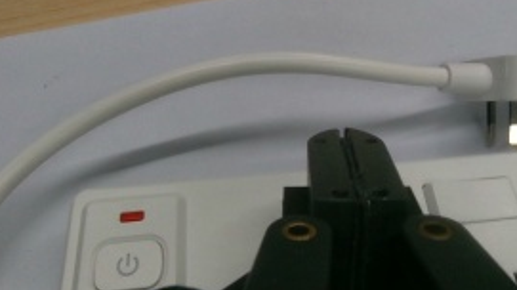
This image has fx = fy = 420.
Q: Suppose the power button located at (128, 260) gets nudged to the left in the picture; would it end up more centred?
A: no
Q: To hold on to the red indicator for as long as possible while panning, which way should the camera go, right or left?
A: left
